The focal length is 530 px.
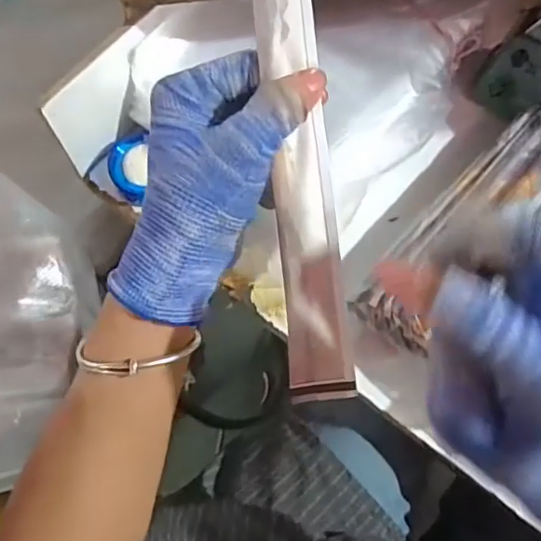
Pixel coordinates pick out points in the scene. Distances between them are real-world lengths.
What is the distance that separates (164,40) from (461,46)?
28.7cm

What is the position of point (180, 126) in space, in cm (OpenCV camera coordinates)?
(-3.9, -6.4, 23.1)

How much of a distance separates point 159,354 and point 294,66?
5.82 inches

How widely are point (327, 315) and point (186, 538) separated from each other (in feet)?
0.992

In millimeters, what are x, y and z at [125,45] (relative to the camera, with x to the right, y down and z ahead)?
(-124, -193, 444)

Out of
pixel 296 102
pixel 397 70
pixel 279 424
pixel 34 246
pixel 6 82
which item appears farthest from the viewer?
pixel 6 82

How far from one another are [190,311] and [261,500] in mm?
280

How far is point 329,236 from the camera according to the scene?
24.0cm

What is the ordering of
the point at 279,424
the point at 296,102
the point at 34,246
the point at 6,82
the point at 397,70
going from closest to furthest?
the point at 296,102
the point at 34,246
the point at 397,70
the point at 279,424
the point at 6,82

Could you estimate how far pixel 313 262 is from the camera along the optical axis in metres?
0.238

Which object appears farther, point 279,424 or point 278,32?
point 279,424

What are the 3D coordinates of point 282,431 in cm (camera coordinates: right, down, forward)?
(1.2, 14.6, 50.9)

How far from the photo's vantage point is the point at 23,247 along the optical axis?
1.361 feet

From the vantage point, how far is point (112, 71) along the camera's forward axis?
1.471ft

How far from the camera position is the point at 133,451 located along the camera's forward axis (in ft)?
0.933

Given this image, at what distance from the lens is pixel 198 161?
0.730 ft

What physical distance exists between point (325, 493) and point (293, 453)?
0.139 ft

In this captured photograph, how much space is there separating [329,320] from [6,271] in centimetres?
28.1

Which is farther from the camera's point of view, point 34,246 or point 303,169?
point 34,246

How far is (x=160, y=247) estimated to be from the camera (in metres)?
0.233

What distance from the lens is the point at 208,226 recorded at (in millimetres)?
228

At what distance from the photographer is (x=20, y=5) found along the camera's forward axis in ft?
2.443
